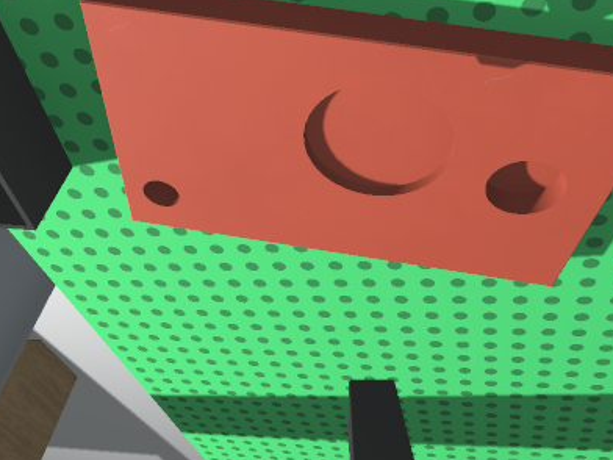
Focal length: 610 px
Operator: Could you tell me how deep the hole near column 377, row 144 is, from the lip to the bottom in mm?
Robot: Roughly 4 mm
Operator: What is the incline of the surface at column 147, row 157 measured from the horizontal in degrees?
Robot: Roughly 0 degrees
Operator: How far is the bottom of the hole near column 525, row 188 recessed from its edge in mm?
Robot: Roughly 8 mm
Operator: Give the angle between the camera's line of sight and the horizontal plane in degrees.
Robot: Roughly 39 degrees
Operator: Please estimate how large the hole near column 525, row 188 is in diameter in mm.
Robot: Roughly 22 mm
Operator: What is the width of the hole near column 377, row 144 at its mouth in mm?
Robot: Roughly 42 mm
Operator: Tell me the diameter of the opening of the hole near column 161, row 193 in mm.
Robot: Roughly 12 mm
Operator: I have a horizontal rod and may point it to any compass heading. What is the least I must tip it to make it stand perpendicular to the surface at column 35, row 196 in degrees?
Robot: Roughly 0 degrees
